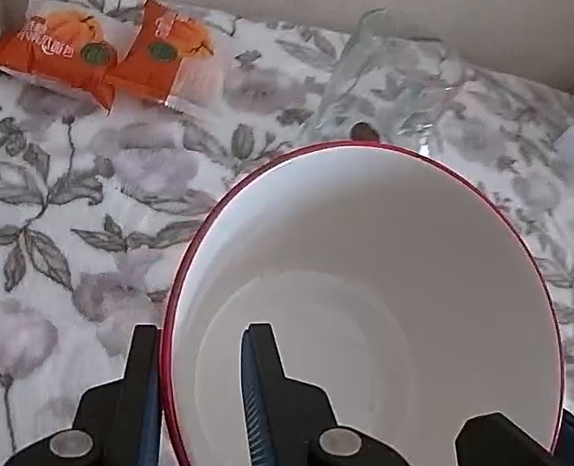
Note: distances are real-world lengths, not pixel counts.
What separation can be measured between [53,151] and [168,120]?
0.085 metres

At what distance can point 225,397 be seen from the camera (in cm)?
16.1

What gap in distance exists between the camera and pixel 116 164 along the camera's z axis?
1.103ft

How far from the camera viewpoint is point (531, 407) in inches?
5.58

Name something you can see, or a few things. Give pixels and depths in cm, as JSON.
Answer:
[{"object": "red-rimmed bowl", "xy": [376, 328], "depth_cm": 18.2}]

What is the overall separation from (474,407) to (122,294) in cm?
20.6

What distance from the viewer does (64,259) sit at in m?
0.293

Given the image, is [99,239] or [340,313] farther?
[99,239]

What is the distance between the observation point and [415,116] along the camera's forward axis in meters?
0.323

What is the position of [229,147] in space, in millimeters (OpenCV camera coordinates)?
(-40, -60, 376)

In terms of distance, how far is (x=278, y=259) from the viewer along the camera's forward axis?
0.175 m

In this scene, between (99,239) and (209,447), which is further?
(99,239)

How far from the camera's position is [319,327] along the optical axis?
0.179 metres

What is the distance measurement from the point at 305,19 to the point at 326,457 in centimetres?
50.8

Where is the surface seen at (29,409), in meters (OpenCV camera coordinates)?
(-0.128, 0.093, 0.244)

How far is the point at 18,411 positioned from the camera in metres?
0.241

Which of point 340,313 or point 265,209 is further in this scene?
point 340,313

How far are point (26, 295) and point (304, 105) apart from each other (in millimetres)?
261
